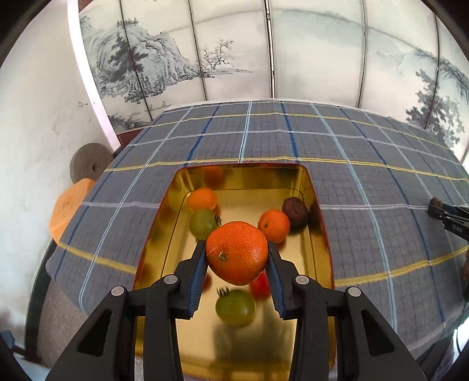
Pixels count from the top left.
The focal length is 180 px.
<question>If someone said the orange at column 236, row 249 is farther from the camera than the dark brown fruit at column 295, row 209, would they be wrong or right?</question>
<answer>wrong</answer>
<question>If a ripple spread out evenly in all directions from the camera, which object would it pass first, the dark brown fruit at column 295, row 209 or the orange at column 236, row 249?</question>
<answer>the orange</answer>
